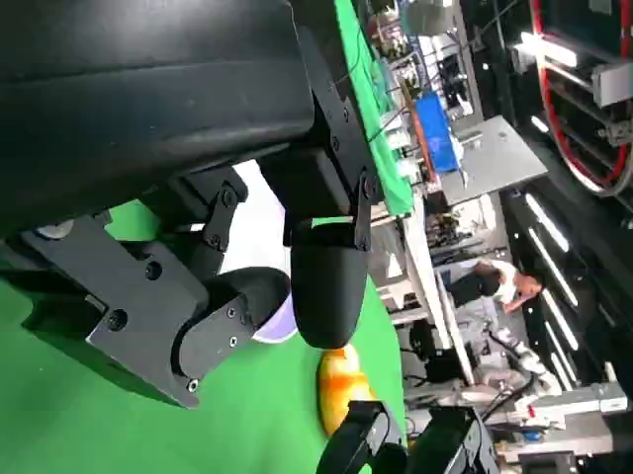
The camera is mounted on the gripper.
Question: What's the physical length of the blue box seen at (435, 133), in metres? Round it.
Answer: 0.25 m

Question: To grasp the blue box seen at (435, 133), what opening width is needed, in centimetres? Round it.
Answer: 8 cm

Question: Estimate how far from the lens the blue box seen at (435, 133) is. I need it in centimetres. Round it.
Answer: 117 cm

